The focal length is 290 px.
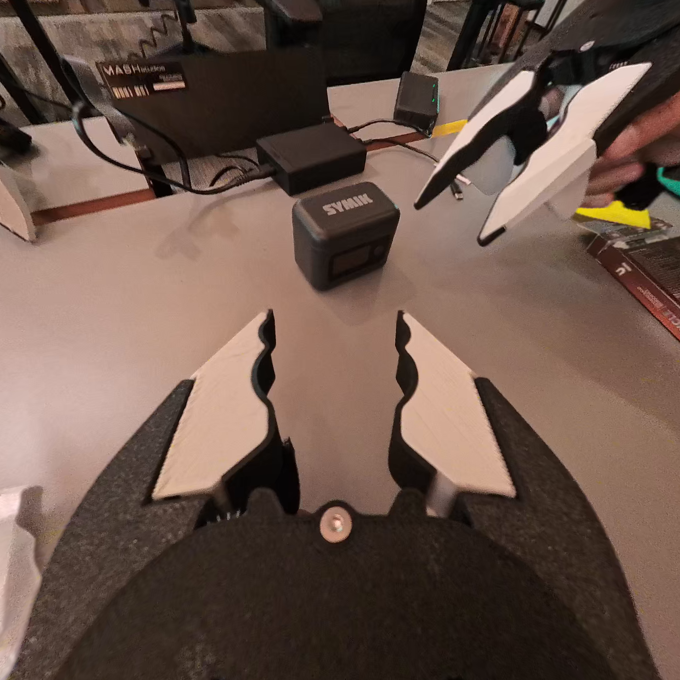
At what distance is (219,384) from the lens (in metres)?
0.088

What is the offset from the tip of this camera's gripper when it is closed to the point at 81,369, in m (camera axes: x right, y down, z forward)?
(-0.174, 0.034, 0.040)

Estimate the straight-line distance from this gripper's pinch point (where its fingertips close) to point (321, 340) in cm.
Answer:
7.0

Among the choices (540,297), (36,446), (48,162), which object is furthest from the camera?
(48,162)

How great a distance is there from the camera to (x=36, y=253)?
23.8 cm

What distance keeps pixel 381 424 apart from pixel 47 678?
16.7cm

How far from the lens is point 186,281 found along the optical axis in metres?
0.237

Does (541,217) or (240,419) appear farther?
(541,217)

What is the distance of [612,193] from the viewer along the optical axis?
21.5cm

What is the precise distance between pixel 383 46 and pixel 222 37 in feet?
8.004

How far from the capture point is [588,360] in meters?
0.230

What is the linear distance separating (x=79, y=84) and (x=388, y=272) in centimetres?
25.6

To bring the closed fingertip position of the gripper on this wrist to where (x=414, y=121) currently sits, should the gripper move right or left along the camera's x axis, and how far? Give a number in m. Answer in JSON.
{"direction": "right", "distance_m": 0.102}

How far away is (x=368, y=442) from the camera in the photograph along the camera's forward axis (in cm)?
18.5

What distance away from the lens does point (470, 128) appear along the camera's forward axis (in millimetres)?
203

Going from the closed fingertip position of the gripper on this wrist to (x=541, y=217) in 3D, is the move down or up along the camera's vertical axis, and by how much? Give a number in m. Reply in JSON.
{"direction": "up", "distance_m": 0.123}

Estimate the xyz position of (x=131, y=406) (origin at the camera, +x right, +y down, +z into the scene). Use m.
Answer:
(-0.134, 0.043, 0.184)

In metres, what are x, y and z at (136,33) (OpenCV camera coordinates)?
(-1.549, -2.336, 2.172)

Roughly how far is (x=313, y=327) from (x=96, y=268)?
0.612 ft

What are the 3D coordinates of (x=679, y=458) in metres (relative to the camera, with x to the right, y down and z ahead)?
(0.233, 0.082, 0.196)

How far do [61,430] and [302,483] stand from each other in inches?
5.90

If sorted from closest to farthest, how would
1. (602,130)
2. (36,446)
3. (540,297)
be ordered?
(602,130)
(36,446)
(540,297)

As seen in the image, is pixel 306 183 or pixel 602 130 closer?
pixel 602 130

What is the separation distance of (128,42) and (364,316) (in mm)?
3241

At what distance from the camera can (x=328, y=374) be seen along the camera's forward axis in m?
0.206

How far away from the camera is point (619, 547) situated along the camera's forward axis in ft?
0.545
